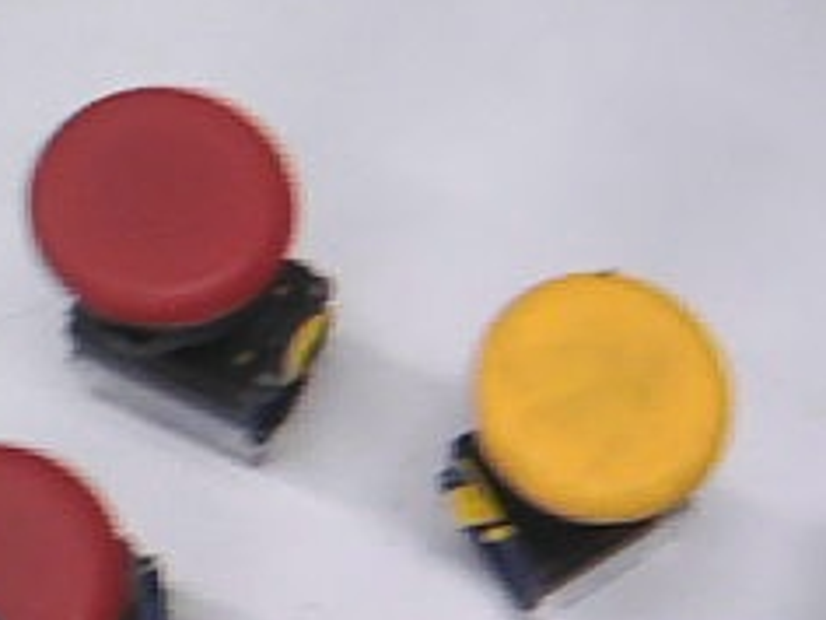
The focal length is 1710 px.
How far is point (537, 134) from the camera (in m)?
0.34
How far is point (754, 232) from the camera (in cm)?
34.1
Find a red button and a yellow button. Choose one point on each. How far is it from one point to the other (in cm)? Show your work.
Red button: pixel (159, 187), depth ≈ 25.0 cm
Yellow button: pixel (603, 390), depth ≈ 24.6 cm
Difference in the image plane ≈ 7.1 cm
Depth difference = 25.0 - 24.6 = 0.4 cm
Straight-line distance = sqrt(difference in the image plane^2 + depth difference^2) = sqrt(7.1^2 + 0.4^2) = 7.1 cm
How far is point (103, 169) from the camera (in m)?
0.25
